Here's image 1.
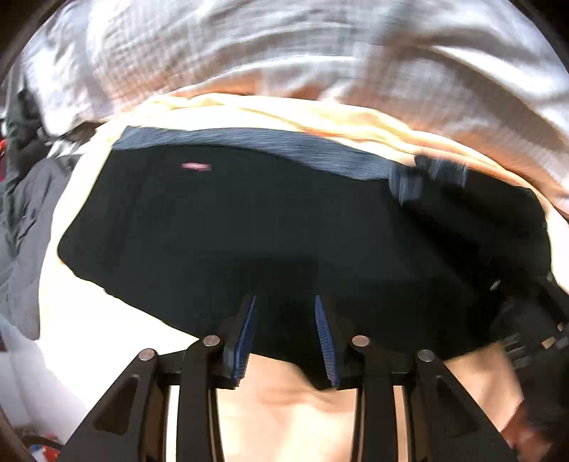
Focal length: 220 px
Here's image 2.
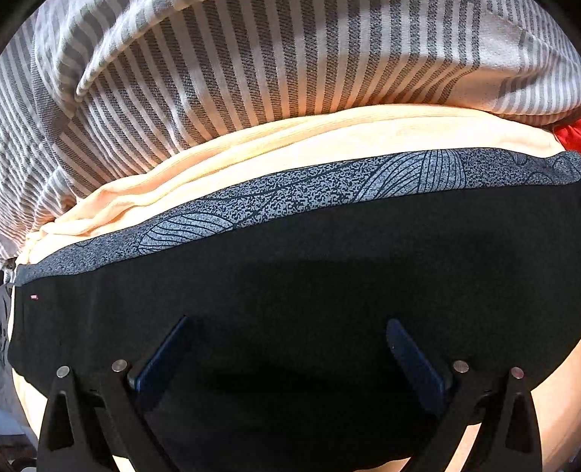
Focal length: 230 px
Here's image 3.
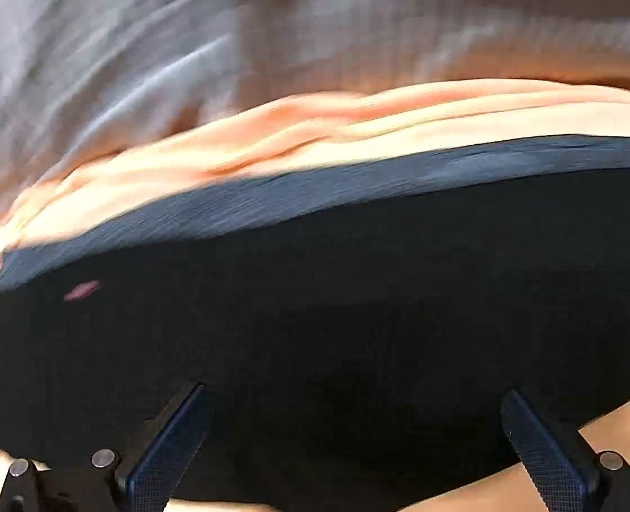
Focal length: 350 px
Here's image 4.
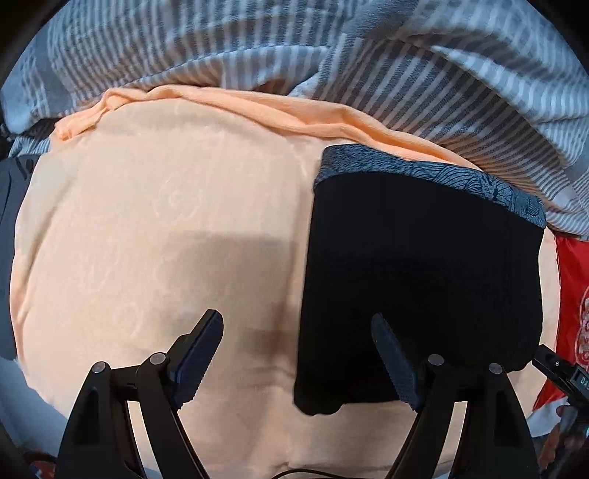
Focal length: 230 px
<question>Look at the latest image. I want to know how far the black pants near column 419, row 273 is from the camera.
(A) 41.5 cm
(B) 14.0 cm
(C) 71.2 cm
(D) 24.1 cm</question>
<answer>(B) 14.0 cm</answer>
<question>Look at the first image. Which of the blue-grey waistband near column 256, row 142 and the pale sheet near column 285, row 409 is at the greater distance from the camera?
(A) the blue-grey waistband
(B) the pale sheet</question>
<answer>(A) the blue-grey waistband</answer>
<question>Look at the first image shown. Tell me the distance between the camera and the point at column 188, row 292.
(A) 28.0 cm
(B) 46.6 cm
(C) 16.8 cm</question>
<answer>(C) 16.8 cm</answer>
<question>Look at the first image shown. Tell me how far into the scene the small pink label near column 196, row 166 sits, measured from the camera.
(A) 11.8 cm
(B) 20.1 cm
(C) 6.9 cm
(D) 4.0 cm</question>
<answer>(B) 20.1 cm</answer>
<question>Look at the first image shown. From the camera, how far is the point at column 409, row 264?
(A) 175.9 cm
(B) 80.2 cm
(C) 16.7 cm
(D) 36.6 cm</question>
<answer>(C) 16.7 cm</answer>
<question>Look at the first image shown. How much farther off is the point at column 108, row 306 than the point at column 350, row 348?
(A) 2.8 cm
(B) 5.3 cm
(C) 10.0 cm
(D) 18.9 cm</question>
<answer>(C) 10.0 cm</answer>
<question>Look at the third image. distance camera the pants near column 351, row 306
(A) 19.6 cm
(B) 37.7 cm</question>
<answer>(A) 19.6 cm</answer>
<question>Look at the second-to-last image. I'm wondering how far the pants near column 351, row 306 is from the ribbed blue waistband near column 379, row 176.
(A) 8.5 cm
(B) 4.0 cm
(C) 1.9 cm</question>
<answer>(A) 8.5 cm</answer>
